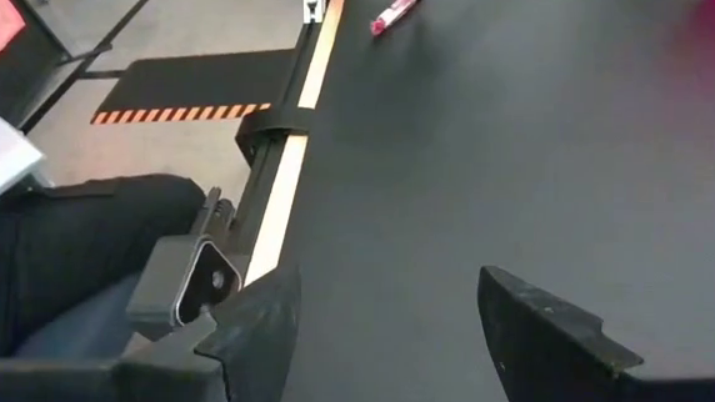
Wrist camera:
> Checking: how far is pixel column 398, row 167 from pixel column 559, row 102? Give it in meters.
0.130m
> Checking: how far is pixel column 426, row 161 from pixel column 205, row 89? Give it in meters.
1.785m
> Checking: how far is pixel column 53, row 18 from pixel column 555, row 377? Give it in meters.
3.221m
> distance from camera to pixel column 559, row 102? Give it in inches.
11.6in
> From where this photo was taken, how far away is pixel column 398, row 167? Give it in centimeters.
27.6cm
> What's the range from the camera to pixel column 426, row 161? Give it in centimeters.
27.6cm
